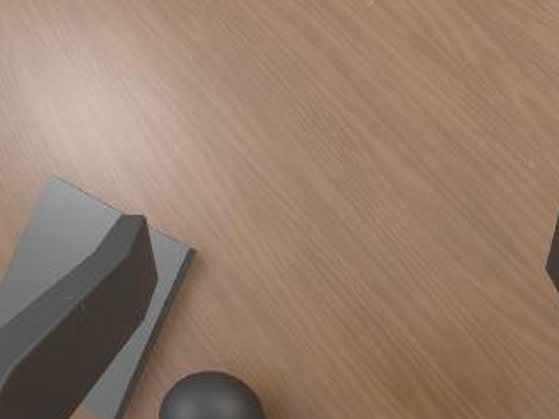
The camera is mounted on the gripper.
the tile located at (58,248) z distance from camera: 26.4 centimetres
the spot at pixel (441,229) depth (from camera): 22.7 centimetres
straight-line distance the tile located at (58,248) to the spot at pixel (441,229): 18.2 centimetres
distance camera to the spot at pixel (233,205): 25.4 centimetres
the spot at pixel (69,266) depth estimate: 26.0 centimetres
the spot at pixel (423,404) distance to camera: 21.4 centimetres
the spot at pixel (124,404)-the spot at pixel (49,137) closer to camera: The spot at pixel (124,404)
